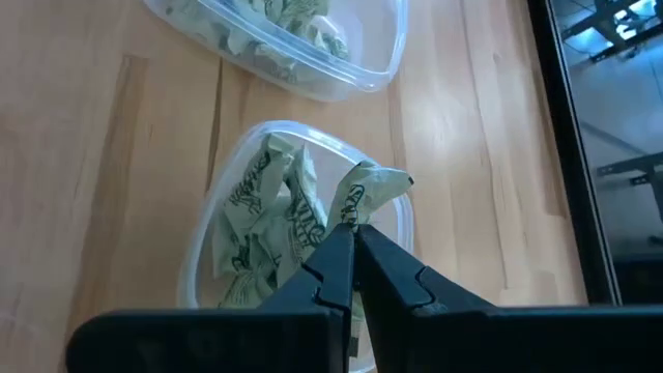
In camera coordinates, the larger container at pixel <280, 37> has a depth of 15.4 centimeters.
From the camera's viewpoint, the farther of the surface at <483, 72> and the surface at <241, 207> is the surface at <483, 72>.
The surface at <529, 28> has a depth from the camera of 40.6 centimeters.
